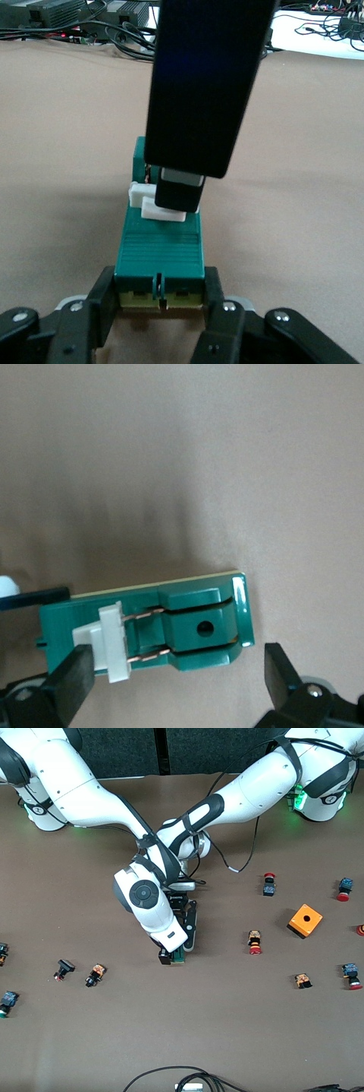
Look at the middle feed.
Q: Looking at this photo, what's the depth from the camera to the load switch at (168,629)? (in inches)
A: 6.1 in or so.
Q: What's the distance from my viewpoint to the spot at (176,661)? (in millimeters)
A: It's 154 mm away.
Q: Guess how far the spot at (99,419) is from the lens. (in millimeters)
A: Depth: 196 mm.
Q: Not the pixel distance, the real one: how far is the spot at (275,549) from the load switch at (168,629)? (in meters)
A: Around 0.092 m.
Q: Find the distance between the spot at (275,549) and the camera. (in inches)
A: It's about 7.8 in away.
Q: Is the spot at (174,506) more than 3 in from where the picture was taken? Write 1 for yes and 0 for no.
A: 1
